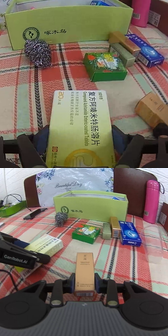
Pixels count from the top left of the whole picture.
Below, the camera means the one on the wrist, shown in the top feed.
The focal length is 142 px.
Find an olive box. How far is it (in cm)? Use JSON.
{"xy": [122, 53], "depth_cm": 26.3}
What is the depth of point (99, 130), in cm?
13.8
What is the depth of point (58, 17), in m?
0.252
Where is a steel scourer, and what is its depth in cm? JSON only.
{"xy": [37, 52], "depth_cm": 22.5}
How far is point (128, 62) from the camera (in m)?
0.260
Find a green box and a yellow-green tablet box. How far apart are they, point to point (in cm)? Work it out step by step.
Green box: pixel (105, 67), depth ≈ 23.1 cm
Yellow-green tablet box: pixel (80, 126), depth ≈ 14.1 cm
Difference in the image plane ≈ 8.7 cm
Depth difference = 23.1 - 14.1 = 9.0 cm
Straight-line distance = √(difference in the image plane² + depth difference²) = √(8.7² + 9.0²) = 12.5 cm
